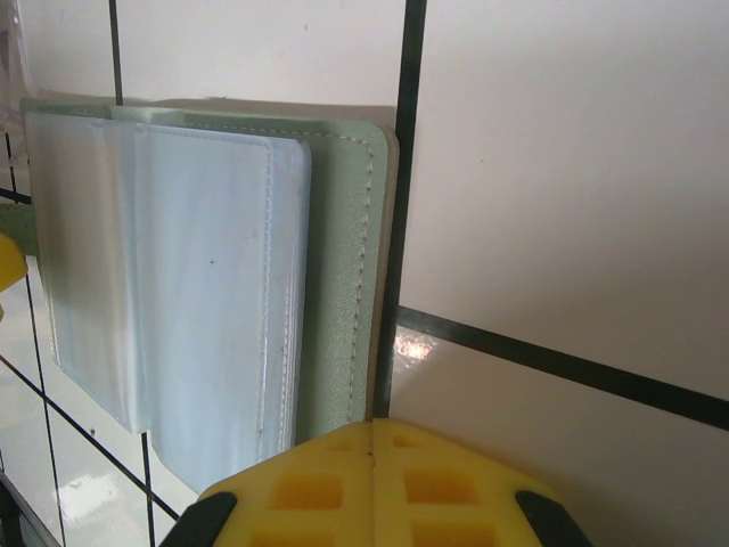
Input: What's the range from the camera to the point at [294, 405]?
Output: 95 mm
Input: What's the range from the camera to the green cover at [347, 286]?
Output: 85 mm
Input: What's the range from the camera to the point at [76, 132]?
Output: 130 mm
